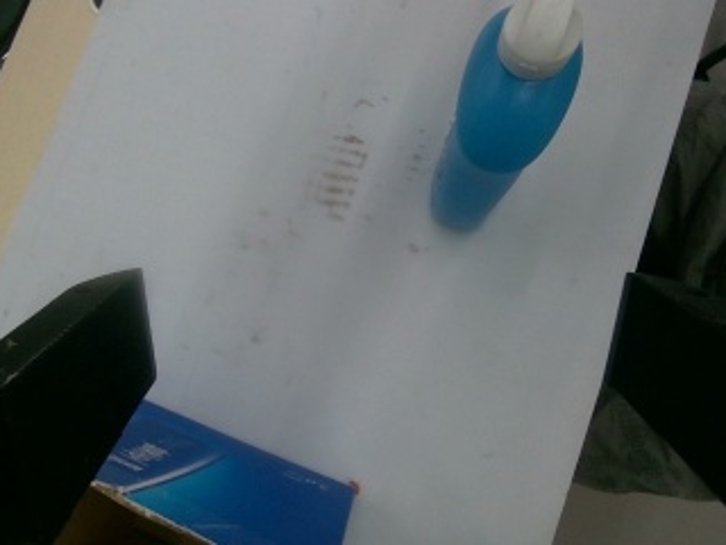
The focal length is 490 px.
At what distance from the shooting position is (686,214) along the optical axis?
52.5cm

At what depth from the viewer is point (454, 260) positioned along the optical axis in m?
0.392

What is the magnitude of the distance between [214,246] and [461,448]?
252mm

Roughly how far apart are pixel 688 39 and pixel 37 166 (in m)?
0.557

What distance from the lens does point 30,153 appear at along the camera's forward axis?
1.416 ft

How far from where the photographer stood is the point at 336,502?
32.9cm

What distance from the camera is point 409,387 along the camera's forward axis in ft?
1.249

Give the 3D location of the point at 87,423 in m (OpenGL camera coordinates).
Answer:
(-0.042, -0.023, -0.072)

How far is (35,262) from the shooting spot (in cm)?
40.9

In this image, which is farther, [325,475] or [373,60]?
[373,60]

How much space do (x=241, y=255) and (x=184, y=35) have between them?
0.687 feet

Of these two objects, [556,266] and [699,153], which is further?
[699,153]

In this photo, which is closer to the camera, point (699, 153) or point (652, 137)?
point (652, 137)

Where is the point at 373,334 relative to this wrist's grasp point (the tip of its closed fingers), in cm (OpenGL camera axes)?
(0.5, -4.1, -27.3)

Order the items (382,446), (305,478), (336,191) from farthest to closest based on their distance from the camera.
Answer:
(336,191)
(382,446)
(305,478)

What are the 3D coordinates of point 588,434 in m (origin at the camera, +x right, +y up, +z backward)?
(0.221, -0.160, -0.498)

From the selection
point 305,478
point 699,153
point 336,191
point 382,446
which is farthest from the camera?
point 699,153

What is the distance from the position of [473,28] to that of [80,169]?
35.9 centimetres

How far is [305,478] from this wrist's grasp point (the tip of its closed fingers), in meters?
0.280

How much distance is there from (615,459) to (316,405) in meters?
0.313

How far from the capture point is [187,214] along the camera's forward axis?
408 millimetres

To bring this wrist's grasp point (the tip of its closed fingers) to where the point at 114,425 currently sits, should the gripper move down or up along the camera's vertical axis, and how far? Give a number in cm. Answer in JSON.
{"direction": "down", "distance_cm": 1.8}

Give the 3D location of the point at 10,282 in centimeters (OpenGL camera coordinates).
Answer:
(-30.8, -0.9, -40.7)

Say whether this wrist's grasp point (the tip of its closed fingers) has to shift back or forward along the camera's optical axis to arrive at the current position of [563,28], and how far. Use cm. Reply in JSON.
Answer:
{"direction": "forward", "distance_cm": 9.4}

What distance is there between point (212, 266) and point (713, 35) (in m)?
1.210

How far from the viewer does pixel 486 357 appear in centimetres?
38.2

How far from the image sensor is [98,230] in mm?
410
